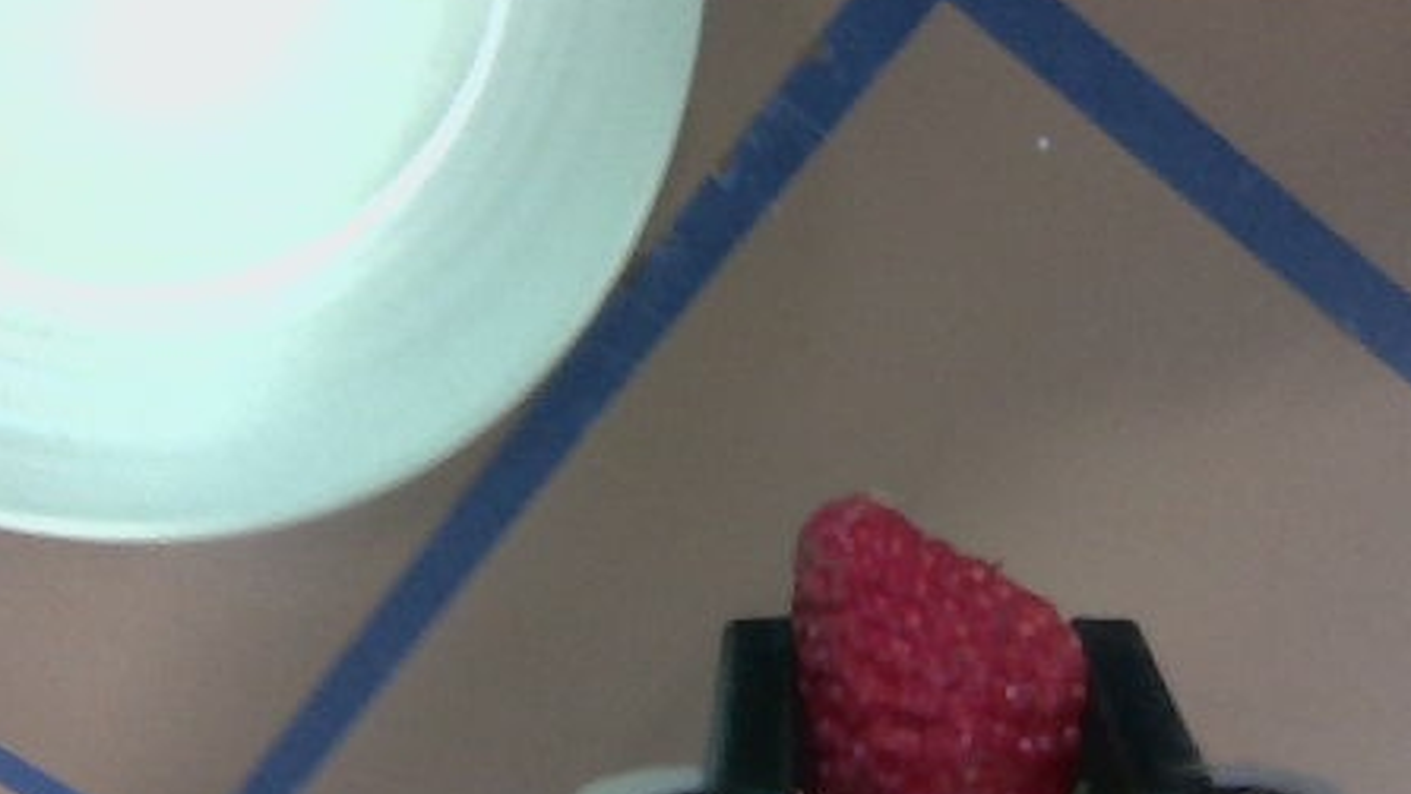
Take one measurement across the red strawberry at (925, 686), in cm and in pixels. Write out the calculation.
Real size ≈ 2.6 cm
Edge pixels: (801, 686), (1083, 686)
Apparent size = 1083 - 801 = 282 px
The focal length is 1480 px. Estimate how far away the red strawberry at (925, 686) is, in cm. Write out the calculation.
Depth = focal length · real size / apparent size = 1480 · 2.6 / 282 = 13.6 cm
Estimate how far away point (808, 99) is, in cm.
20.8
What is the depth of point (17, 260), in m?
0.226
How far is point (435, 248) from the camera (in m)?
0.212
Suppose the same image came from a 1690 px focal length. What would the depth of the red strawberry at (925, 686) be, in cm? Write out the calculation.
Depth = focal length · real size / apparent size = 1690 · 2.6 / 282 = 15.6 cm
